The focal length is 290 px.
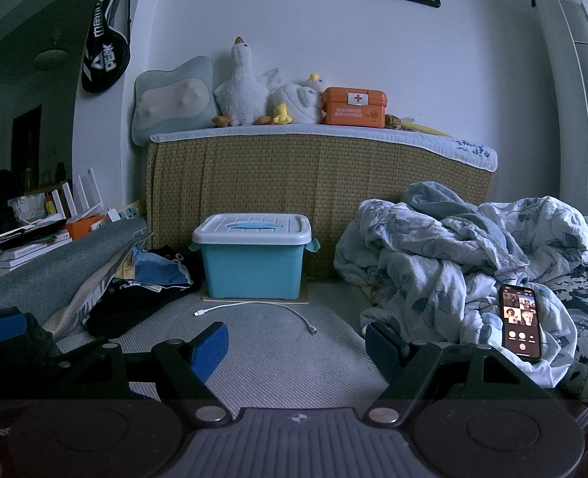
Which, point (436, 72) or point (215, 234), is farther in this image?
point (436, 72)

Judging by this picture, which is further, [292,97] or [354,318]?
[292,97]

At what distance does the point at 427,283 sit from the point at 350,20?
0.974m

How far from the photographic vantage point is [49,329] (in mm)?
382

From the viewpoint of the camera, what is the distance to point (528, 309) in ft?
1.130

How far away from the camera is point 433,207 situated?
0.581 meters

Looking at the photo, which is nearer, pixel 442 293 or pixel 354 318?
pixel 442 293

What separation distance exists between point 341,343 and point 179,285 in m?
0.411

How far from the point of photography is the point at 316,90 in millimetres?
852

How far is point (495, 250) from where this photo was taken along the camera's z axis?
1.350ft

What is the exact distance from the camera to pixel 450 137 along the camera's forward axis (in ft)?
2.778

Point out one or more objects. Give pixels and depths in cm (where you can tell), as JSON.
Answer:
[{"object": "crumpled quilt", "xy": [452, 257], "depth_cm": 46.1}, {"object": "lit phone", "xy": [519, 321], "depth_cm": 33.3}, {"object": "white charging cable", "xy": [262, 302]}, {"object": "white lid", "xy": [252, 235], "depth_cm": 61.6}]

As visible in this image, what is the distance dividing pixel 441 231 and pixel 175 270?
2.015 ft

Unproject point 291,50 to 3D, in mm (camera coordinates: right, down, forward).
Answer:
(-11, -667, 877)

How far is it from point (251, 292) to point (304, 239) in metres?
0.176

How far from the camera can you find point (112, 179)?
2.755 ft

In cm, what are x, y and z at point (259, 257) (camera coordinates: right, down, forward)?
(-7.6, 3.9, 63.4)

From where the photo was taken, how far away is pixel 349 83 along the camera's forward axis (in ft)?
2.973
